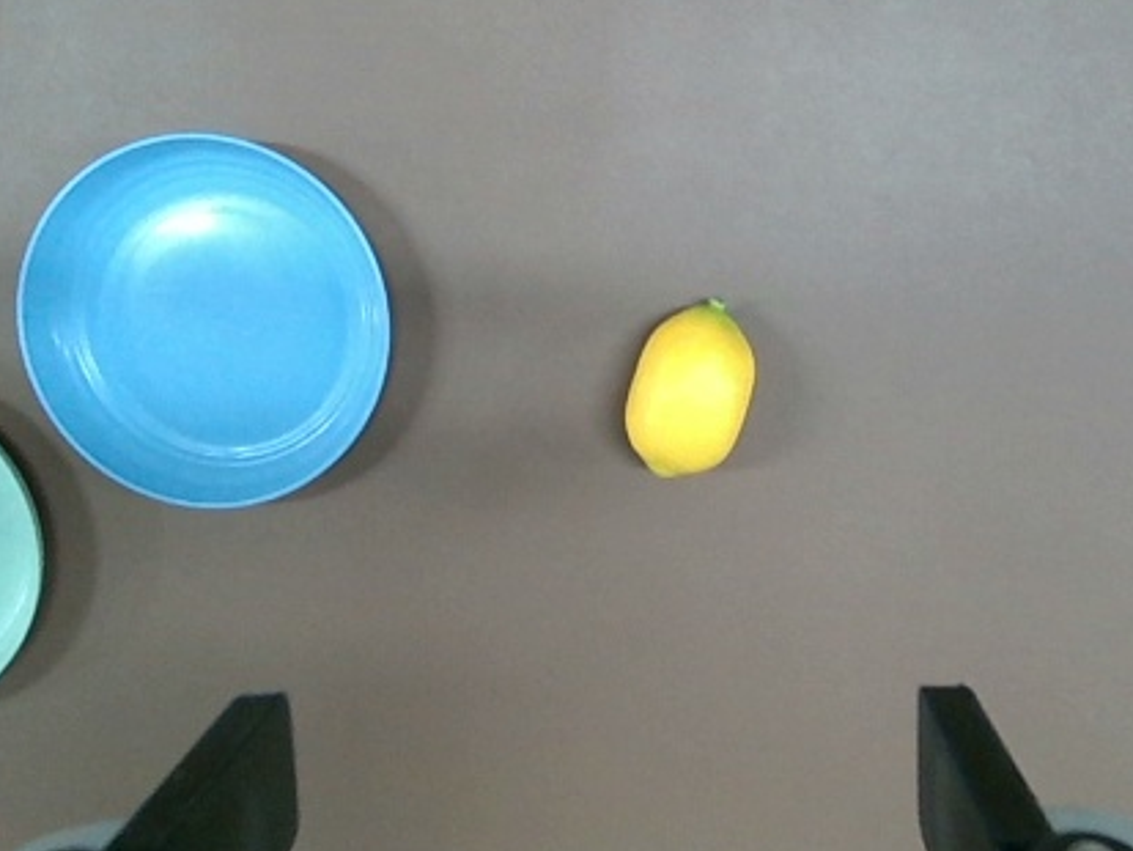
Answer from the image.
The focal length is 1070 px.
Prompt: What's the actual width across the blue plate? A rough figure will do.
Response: Approx. 8 inches

